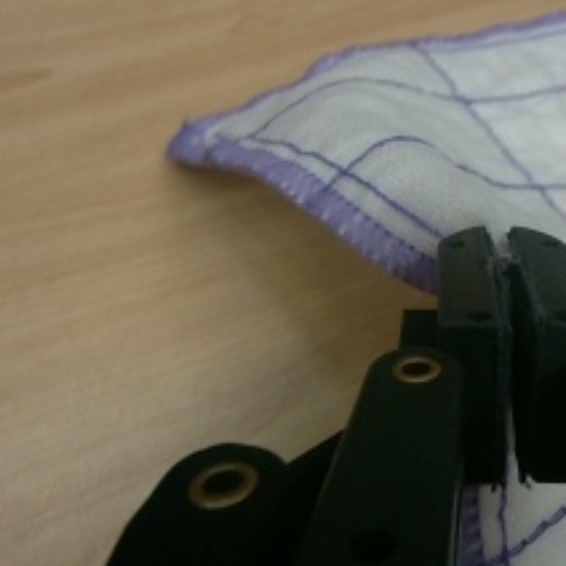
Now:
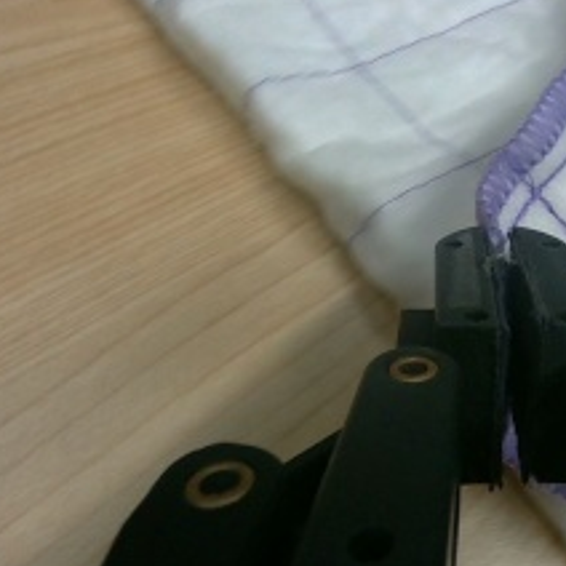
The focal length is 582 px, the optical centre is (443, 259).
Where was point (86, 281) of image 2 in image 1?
hidden
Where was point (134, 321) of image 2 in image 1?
out of view
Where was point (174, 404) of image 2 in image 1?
out of view
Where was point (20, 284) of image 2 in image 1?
hidden
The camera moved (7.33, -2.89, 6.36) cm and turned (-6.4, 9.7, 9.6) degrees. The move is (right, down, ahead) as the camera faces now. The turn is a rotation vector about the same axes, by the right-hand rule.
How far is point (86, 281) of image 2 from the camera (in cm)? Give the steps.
Same point in image 1: hidden, so can't triangulate
Depth: about 12.4 cm
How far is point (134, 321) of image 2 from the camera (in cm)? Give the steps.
Same point in image 1: out of view, so can't triangulate
Depth: about 12.2 cm
